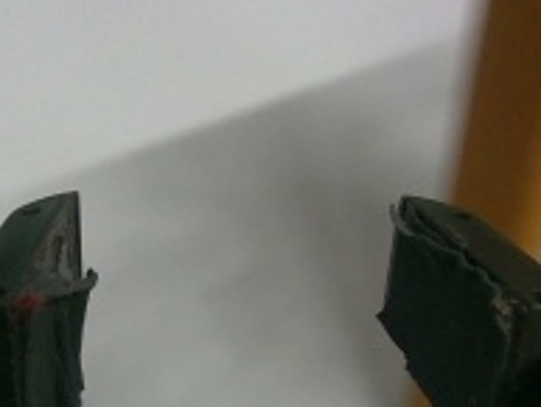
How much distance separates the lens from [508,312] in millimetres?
79

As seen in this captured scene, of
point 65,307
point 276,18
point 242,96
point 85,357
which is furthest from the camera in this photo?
point 276,18

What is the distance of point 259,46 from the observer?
29.8 centimetres

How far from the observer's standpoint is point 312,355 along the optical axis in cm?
20.4

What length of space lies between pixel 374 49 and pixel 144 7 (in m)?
0.12

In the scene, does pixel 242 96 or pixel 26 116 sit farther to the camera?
pixel 242 96

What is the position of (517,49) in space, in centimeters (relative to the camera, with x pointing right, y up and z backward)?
(4.6, 2.9, -12.5)

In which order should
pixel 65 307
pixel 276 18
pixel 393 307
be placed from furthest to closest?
pixel 276 18, pixel 393 307, pixel 65 307

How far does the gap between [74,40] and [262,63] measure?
0.286 ft

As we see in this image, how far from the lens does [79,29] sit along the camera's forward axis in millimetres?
266

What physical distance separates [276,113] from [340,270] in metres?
0.08

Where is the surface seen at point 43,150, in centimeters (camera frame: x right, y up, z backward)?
(-8.5, 2.0, -21.9)

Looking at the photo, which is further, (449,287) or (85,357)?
(85,357)

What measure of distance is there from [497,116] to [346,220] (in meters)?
0.12

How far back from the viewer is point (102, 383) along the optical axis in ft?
0.57

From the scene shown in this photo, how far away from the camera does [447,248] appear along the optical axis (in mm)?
93

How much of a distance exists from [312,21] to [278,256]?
0.502ft

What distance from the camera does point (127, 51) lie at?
266 mm

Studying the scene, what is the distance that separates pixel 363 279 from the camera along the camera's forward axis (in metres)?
0.23

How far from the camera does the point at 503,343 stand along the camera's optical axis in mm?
79

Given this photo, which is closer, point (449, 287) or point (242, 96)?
point (449, 287)

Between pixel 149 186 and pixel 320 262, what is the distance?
0.227ft

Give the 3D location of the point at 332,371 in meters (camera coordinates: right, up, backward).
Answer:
(0.019, -0.055, -0.202)
